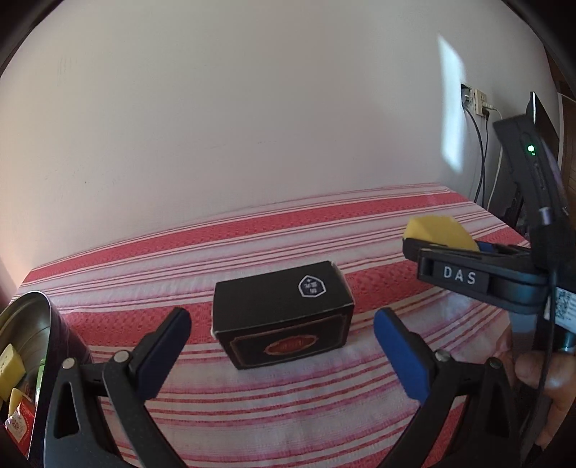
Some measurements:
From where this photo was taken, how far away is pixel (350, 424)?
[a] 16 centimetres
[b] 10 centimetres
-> b
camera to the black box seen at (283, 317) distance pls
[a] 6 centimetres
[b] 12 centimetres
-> b
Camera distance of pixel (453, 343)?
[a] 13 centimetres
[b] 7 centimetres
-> a
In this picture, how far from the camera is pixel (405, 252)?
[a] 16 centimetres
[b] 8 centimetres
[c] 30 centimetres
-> a
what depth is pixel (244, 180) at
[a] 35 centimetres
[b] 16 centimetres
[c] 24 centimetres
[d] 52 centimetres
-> a
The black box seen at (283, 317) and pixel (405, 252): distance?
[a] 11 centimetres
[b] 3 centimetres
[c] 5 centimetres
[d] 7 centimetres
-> a
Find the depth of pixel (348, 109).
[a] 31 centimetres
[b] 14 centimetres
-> a
